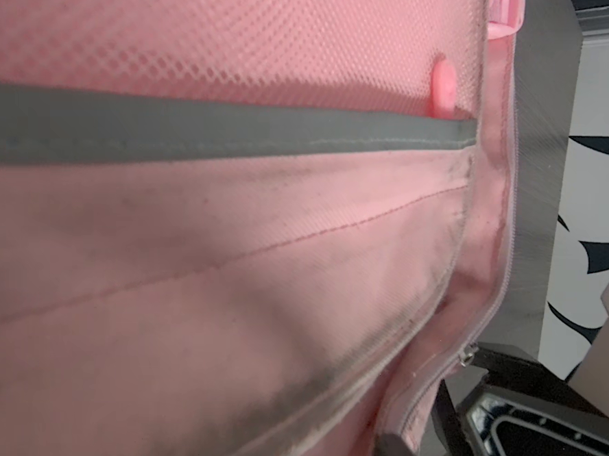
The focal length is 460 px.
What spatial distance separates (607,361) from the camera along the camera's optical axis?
239mm

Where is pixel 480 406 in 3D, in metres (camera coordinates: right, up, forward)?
(0.070, -0.068, 0.200)

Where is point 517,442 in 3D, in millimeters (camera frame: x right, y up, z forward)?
(88, -84, 208)

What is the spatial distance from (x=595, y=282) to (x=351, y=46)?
71.2 centimetres

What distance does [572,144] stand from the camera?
2.320 ft

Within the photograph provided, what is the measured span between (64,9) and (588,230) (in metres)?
0.768

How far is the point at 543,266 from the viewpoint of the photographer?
0.661 meters

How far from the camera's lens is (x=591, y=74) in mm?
699

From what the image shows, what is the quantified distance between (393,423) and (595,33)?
0.733 m

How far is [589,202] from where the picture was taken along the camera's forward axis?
0.694m

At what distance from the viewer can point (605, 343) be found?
24.3 cm

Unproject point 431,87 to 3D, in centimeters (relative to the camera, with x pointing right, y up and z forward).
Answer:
(3.6, 3.9, 13.8)

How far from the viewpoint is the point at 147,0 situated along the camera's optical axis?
0.199ft

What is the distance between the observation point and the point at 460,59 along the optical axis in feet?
0.511

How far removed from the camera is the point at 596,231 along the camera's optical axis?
27.07 inches
